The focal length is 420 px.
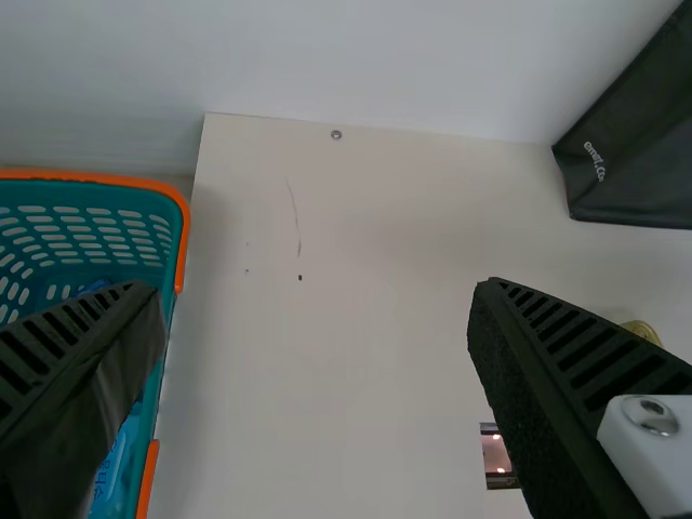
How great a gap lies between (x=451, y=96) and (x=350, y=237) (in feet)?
0.732

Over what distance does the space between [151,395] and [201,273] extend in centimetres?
14.5

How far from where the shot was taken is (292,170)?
0.529m

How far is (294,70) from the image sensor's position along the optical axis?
1.612ft

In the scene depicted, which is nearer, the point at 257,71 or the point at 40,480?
the point at 40,480

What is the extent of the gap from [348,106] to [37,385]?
1.702 feet

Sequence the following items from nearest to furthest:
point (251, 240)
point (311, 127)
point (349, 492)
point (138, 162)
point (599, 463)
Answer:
point (599, 463) → point (349, 492) → point (251, 240) → point (311, 127) → point (138, 162)

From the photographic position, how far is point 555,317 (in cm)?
9.1

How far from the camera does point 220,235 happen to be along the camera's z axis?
0.476 metres

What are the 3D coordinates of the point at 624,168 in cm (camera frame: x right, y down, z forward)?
(32.2, -9.8, 48.4)

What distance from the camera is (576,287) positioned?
521 mm

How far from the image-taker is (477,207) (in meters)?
0.549

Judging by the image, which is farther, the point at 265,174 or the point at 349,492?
the point at 265,174

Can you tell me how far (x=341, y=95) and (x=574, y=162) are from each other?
32.7cm

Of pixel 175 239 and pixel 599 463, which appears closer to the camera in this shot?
pixel 599 463

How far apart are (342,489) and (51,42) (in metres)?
0.545

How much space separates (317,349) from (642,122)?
42.8 centimetres

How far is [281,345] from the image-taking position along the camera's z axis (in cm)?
43.4

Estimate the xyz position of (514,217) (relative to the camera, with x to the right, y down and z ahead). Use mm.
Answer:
(220, -46, 552)

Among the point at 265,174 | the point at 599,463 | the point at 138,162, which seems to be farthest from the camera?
the point at 138,162

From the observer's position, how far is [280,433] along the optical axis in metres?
0.398

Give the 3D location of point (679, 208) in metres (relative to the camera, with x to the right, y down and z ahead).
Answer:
(0.442, -0.059, 0.553)

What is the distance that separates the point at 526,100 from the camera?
540 millimetres
